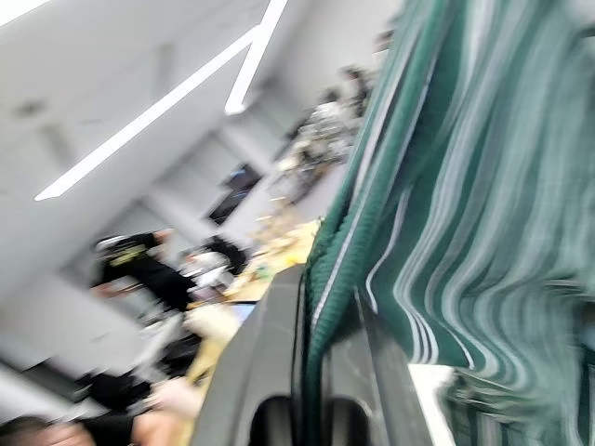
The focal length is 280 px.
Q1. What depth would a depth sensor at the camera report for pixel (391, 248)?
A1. 0.095 m

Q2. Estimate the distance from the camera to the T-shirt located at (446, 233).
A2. 0.095 m

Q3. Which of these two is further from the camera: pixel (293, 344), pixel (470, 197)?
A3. Pixel (470, 197)

